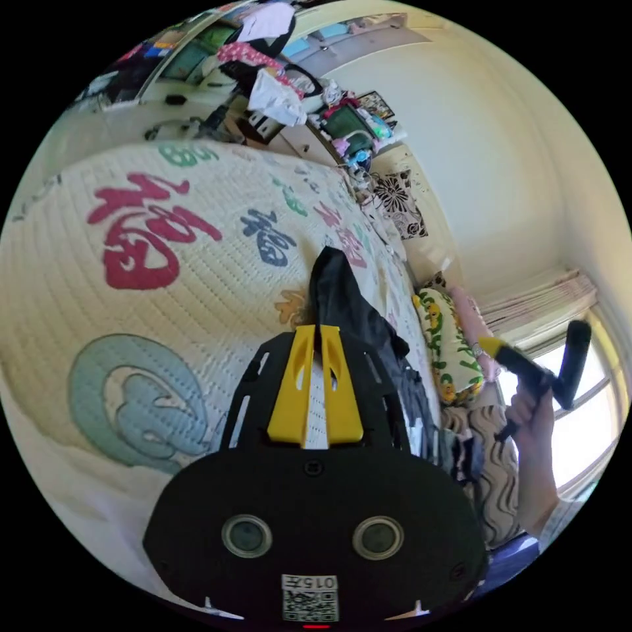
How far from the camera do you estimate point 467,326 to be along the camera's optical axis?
1225mm

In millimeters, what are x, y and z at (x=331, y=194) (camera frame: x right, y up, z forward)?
(42, 485, 608)

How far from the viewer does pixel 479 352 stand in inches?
42.18

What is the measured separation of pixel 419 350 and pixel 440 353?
54.5 cm

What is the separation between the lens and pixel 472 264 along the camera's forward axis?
5.415 feet

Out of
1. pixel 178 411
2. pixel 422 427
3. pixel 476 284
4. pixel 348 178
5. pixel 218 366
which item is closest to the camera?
pixel 178 411

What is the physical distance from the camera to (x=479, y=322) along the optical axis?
1.177m

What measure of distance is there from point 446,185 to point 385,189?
2.509ft

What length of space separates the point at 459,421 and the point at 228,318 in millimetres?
1578

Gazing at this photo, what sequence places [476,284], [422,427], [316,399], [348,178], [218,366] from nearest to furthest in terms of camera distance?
[218,366] < [316,399] < [422,427] < [348,178] < [476,284]

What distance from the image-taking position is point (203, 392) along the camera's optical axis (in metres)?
0.122

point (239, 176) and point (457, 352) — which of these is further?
point (457, 352)

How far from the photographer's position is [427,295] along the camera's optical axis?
1.425 m

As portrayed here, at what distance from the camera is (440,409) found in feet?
3.812

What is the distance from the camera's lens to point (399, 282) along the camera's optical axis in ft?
3.524

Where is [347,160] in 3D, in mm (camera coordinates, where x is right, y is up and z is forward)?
(215, 1260, 1105)

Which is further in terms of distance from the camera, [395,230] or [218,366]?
[395,230]

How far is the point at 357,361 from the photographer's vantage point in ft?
0.297

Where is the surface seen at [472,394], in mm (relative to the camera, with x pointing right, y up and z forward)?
(1191, -564, 1093)

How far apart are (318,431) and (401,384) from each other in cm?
35.7

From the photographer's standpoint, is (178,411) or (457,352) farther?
(457,352)

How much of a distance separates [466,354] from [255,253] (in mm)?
1469

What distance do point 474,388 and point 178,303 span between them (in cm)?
164.5
